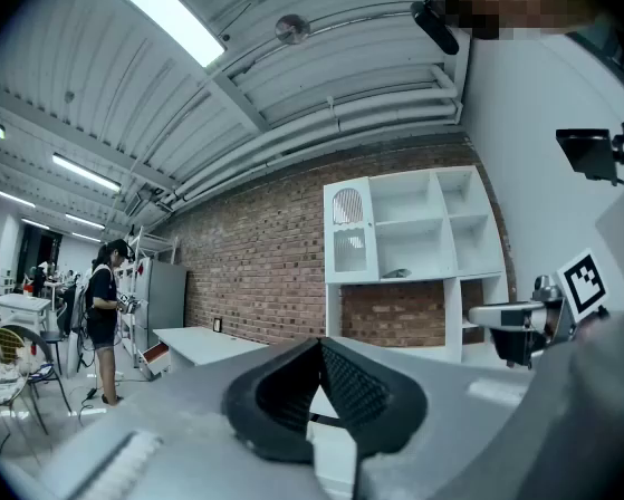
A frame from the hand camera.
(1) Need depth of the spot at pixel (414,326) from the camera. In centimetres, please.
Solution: 93.9 cm
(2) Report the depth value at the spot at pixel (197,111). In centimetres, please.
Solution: 119.6 cm
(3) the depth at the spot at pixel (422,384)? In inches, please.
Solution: 1.8 in
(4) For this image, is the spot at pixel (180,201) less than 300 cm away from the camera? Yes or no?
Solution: Yes
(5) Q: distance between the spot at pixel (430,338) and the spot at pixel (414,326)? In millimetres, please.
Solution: 137 mm
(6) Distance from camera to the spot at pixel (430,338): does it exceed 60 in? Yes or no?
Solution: No
